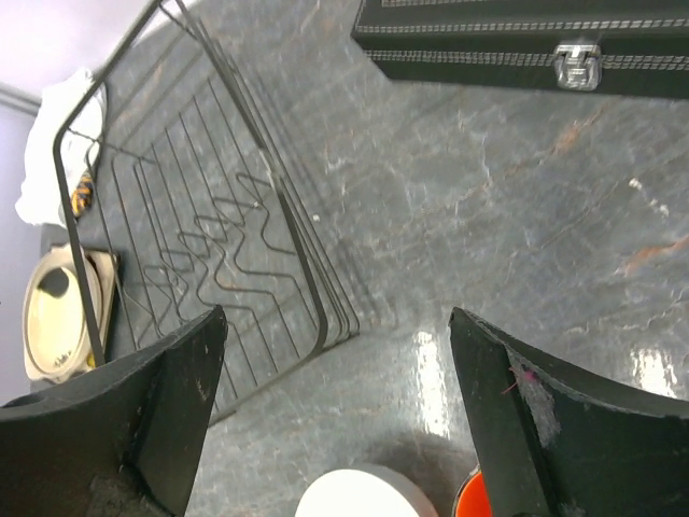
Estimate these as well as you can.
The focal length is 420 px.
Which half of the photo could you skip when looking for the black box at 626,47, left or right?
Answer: left
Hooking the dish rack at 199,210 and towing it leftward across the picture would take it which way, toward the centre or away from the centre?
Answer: away from the centre
